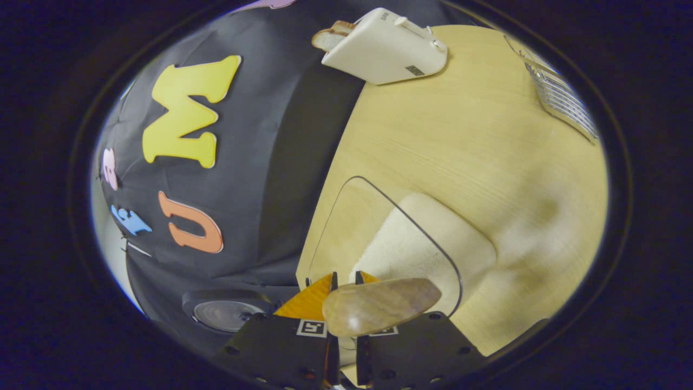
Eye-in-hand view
Comparing the spot at pixel (x=275, y=111) and the table at (x=460, y=136), the smaller distance from the camera belongs to the table at (x=460, y=136).
Comparing the wooden spoon at (x=379, y=306) and the spot at pixel (x=344, y=90), the smaller distance from the camera belongs to the wooden spoon at (x=379, y=306).
Comparing the spot at pixel (x=203, y=260) and the spot at pixel (x=347, y=93), the smaller distance from the camera belongs to the spot at pixel (x=347, y=93).
Comparing the spot at pixel (x=215, y=101) and the spot at pixel (x=216, y=162), the smaller distance from the camera belongs to the spot at pixel (x=215, y=101).
